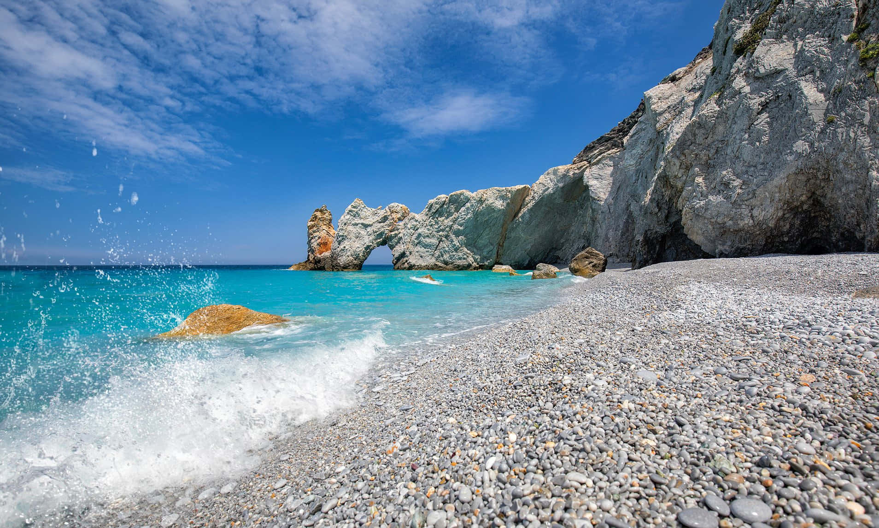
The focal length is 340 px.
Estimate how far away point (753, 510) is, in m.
2.168
